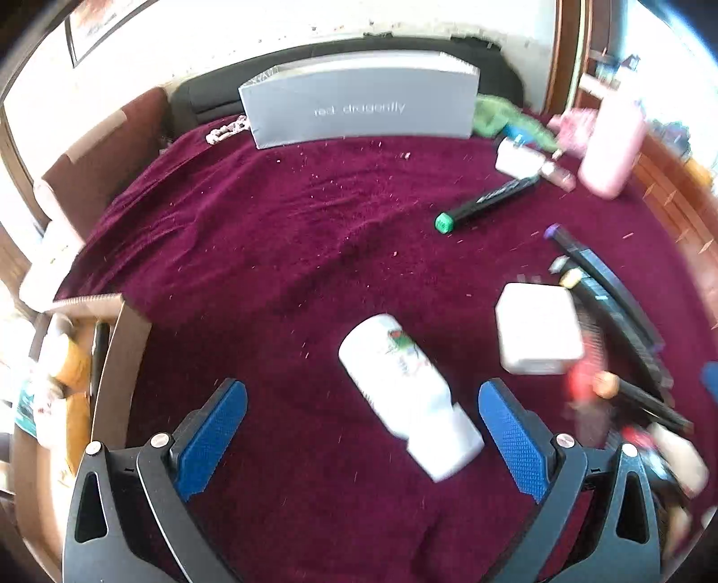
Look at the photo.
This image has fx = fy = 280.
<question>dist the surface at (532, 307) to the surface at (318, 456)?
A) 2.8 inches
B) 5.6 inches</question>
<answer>B) 5.6 inches</answer>
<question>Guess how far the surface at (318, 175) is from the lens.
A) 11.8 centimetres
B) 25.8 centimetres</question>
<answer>B) 25.8 centimetres</answer>
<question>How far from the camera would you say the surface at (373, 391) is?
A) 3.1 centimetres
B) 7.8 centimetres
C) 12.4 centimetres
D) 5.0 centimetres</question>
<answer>C) 12.4 centimetres</answer>
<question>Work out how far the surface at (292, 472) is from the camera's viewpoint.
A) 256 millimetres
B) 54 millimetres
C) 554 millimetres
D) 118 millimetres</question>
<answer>D) 118 millimetres</answer>
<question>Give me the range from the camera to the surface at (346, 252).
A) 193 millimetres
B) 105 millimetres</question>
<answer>A) 193 millimetres</answer>
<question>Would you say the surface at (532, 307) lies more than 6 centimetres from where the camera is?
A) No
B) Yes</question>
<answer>B) Yes</answer>
